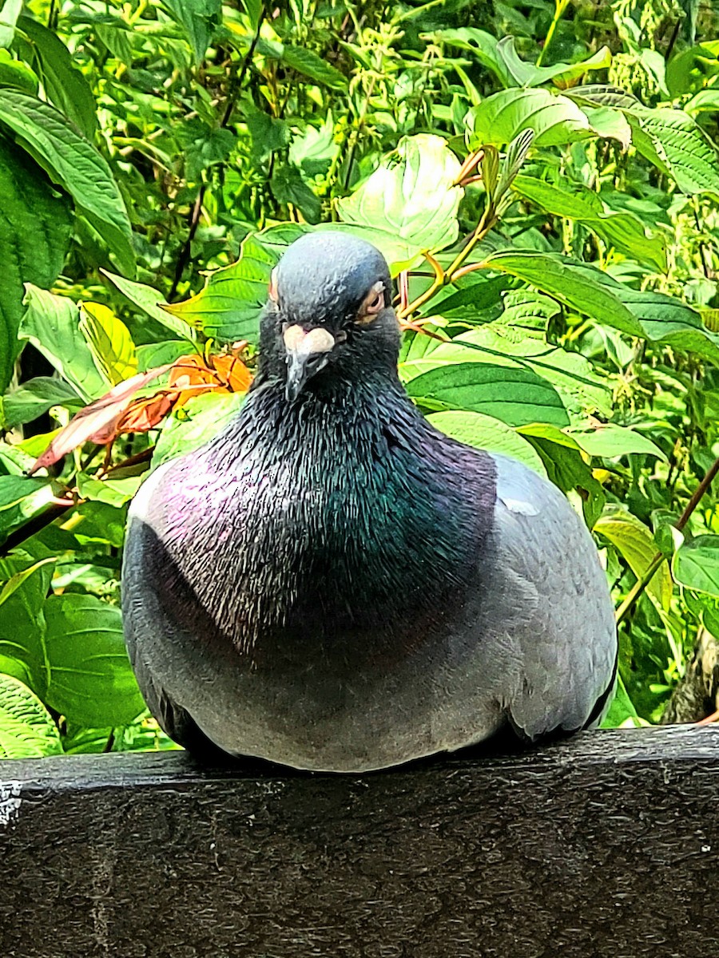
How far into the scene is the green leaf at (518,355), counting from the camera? 512 mm from the camera.
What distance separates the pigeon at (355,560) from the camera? It's 407 mm away.
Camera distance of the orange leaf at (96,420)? Its depth is about 450 mm.
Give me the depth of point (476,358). Somewhere near 495 mm.
